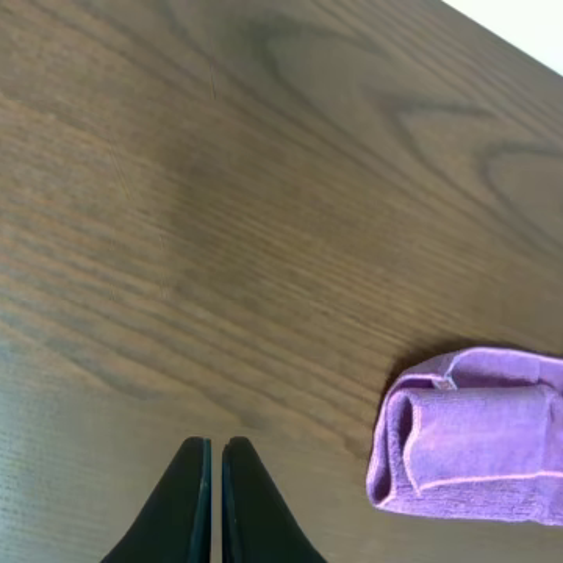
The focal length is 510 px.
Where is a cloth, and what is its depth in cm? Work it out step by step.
Position in the image: (524, 437)
Endpoints: (537, 521), (562, 360)
Span in the image = √((562 − 537)² + (521 − 360)²) = 163 px
Actual span ≈ 12.6 cm
Distance from the camera = focal length × actual span ÷ span in the image = 510 × 12.6 ÷ 163 = 39.4 cm
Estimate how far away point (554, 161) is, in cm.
42.4
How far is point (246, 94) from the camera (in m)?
0.34
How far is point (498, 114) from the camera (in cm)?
40.6
